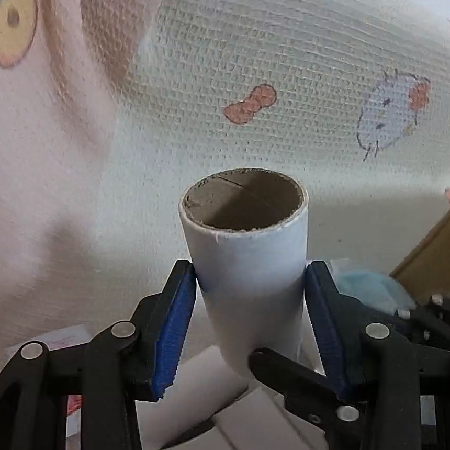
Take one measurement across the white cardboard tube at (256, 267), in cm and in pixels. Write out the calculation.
True size ≈ 4.0 cm
Endpoints: (199, 284), (306, 253)
Size in the image = sqrt((306 - 199)^2 + (284 - 253)^2) = 111 px
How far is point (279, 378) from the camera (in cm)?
11.0
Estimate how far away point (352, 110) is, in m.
0.37
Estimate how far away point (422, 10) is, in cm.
31.4
